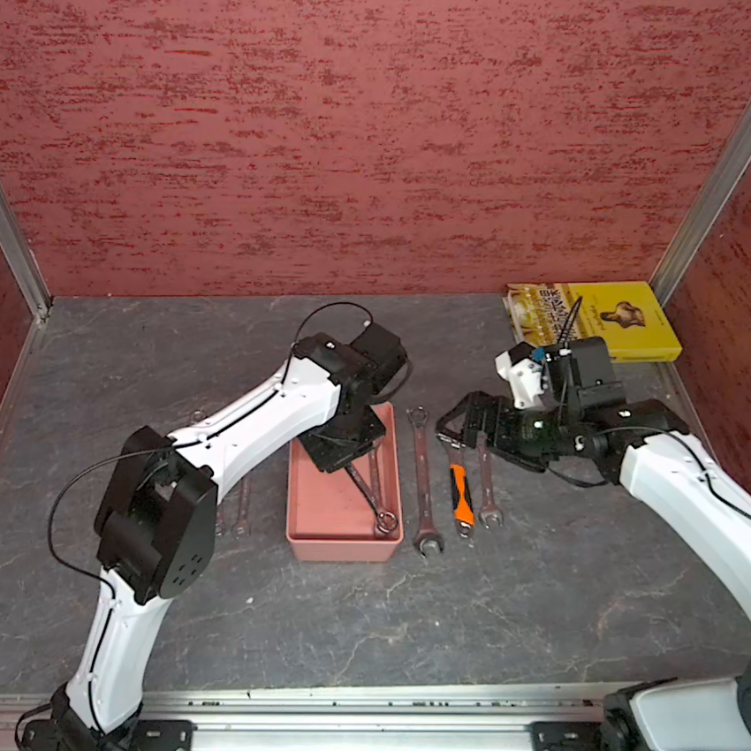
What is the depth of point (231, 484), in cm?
56.6
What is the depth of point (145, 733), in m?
0.765
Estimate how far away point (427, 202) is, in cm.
109.6
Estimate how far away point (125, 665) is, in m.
0.608
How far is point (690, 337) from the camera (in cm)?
115.5
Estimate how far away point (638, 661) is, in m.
0.833
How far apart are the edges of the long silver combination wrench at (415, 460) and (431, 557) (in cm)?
15.3
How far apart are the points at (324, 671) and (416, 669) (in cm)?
11.8
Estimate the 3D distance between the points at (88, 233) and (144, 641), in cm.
77.8
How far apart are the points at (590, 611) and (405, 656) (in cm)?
26.4
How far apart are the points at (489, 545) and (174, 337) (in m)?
0.651
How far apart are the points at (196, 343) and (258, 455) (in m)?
0.620
